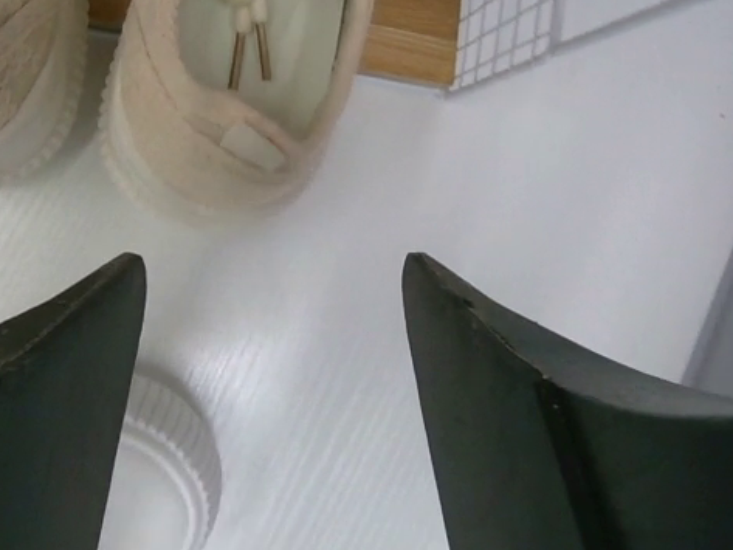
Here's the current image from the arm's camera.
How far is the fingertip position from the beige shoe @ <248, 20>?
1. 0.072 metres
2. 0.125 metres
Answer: 1.
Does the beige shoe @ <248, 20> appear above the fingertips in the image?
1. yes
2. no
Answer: 1.
